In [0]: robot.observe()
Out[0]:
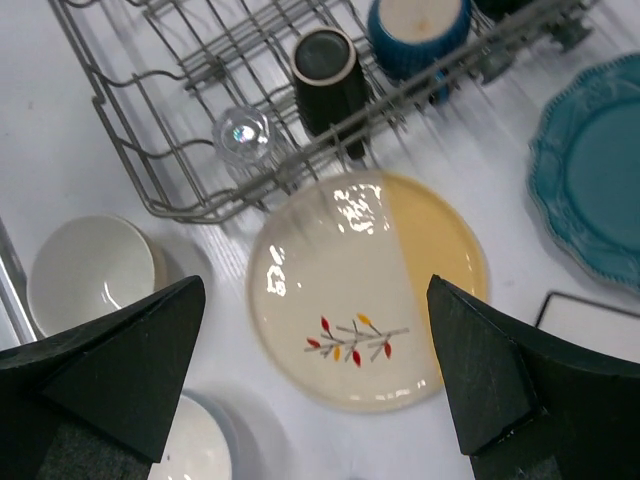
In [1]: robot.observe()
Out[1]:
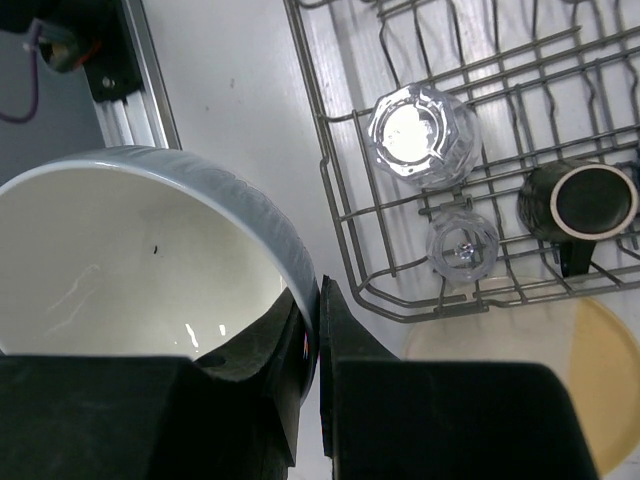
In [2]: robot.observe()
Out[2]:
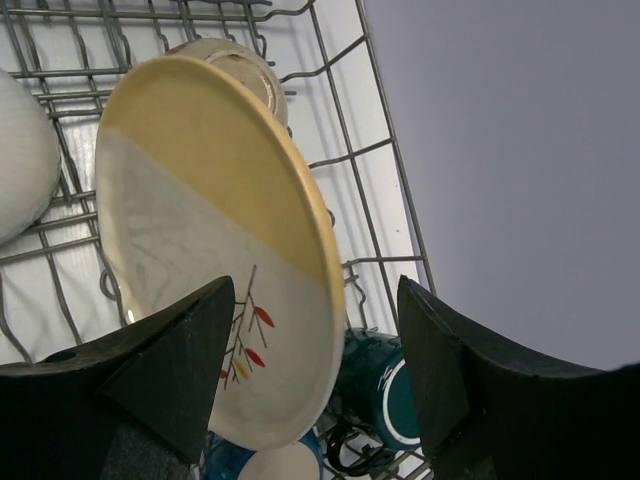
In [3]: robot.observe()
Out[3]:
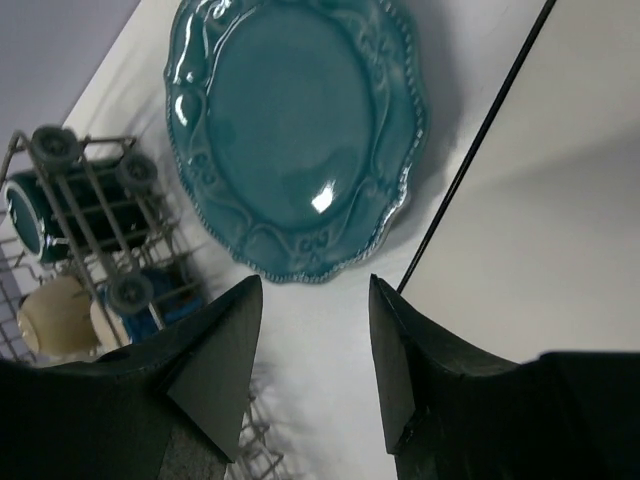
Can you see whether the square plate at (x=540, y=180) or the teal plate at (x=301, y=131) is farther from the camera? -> teal plate
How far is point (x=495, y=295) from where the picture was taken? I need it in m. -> 0.193
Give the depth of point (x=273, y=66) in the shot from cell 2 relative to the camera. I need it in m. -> 0.370
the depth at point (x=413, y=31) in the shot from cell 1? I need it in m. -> 0.354
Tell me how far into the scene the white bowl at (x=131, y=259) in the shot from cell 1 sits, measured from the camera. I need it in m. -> 0.166
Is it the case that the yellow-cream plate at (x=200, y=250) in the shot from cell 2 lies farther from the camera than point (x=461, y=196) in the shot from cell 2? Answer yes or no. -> no
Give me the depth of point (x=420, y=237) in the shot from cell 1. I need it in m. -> 0.377
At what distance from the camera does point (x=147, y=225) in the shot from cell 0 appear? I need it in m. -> 0.390
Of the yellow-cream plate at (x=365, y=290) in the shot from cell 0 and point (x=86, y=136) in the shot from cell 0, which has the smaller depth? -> yellow-cream plate at (x=365, y=290) in the shot from cell 0
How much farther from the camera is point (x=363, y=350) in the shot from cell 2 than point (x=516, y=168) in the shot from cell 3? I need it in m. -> 0.157
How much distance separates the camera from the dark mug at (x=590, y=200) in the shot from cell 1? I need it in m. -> 0.254
